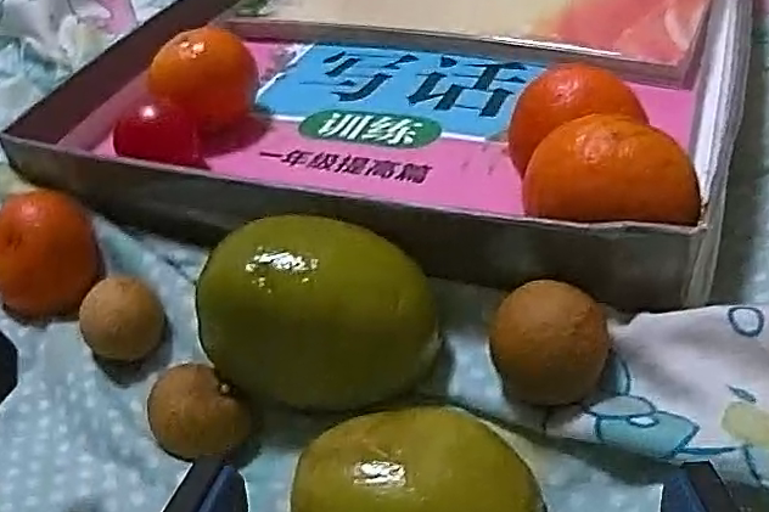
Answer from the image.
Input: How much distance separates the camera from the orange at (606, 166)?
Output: 160 mm.
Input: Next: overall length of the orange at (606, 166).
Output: 37 mm.
